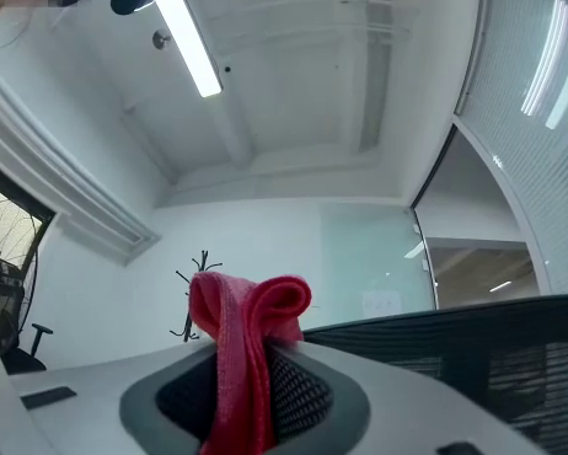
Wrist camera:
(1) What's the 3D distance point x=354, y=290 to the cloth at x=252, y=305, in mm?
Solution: 1447 mm
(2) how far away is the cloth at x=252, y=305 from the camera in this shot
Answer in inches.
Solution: 3.5 in
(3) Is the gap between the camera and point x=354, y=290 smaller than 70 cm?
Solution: No
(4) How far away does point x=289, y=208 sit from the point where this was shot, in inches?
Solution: 74.3 in
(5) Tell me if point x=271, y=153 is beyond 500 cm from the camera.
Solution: No
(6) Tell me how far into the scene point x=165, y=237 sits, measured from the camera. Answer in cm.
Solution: 194.1 cm
